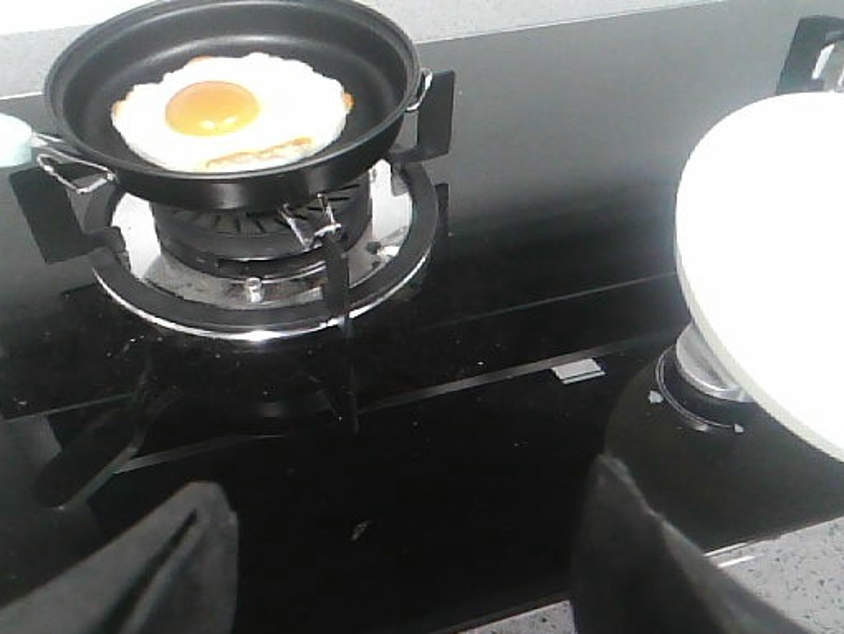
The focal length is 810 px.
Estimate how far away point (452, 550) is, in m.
0.299
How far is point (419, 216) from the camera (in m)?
0.422
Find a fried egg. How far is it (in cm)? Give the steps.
Position in the image: (254, 111)
Edge pixels: (113, 122), (349, 105)
Size in the image = √((349 - 113)² + (122 - 105)²) = 237 px
Real size ≈ 10.6 cm
Depth = focal length · real size / size in the image = 810 · 10.6 / 237 = 36.2 cm
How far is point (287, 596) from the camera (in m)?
0.286
